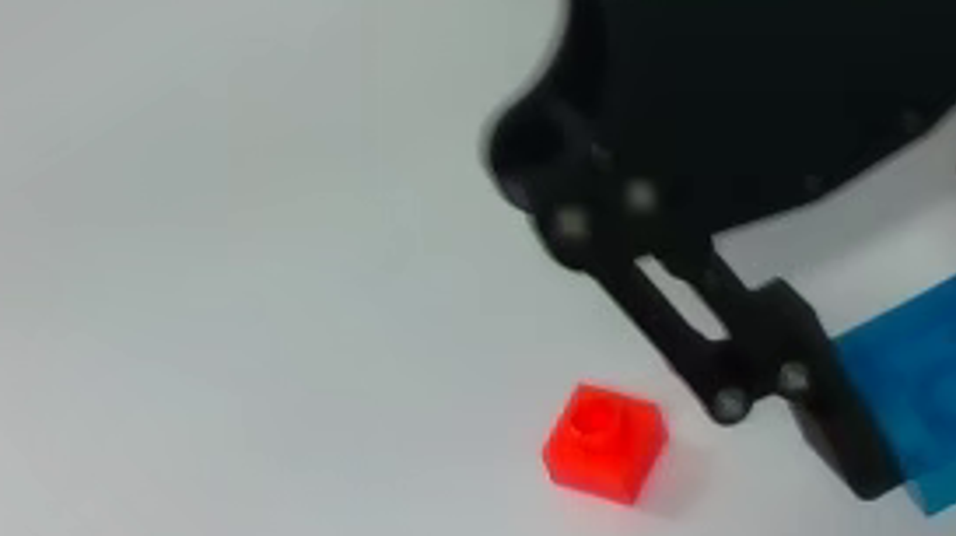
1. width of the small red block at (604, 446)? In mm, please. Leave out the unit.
17
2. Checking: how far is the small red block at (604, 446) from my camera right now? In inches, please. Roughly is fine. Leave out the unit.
14
